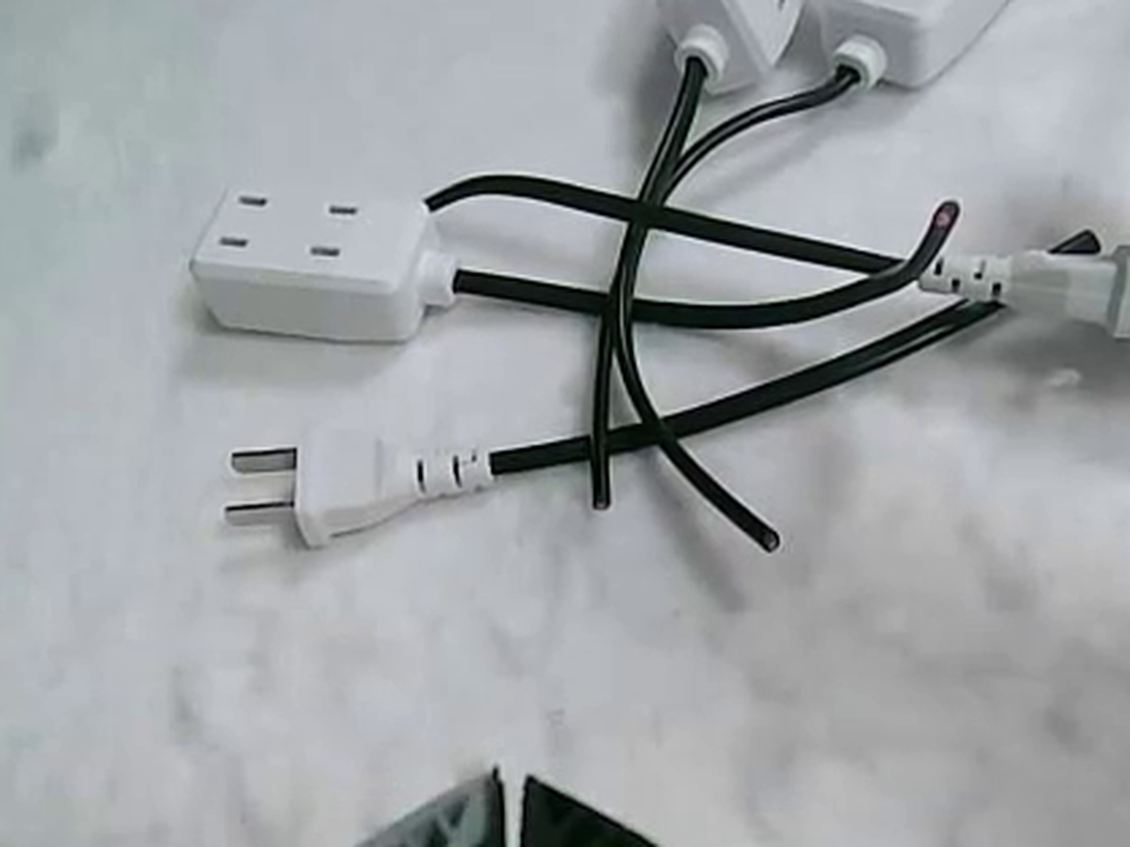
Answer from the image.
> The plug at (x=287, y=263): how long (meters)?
0.055 m
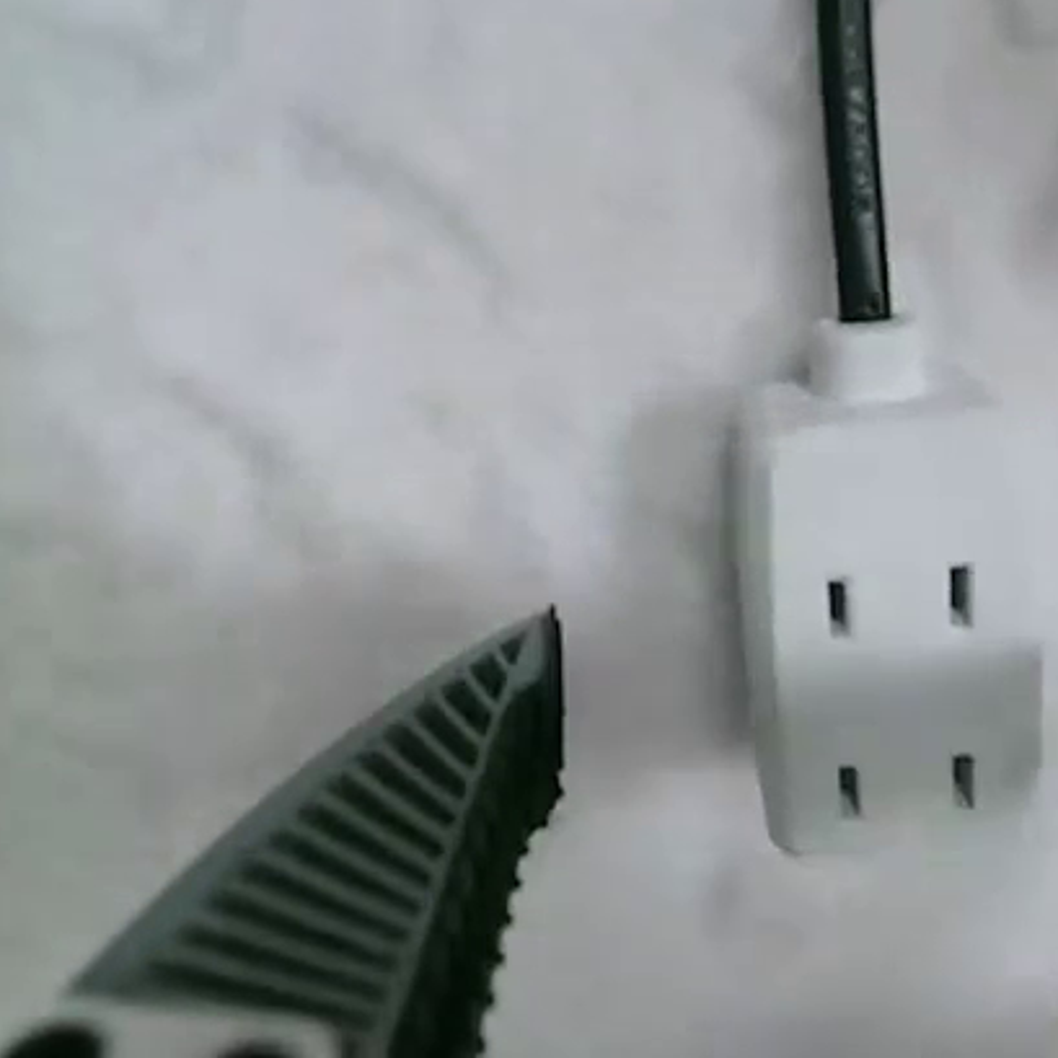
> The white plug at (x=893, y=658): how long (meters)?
0.052 m
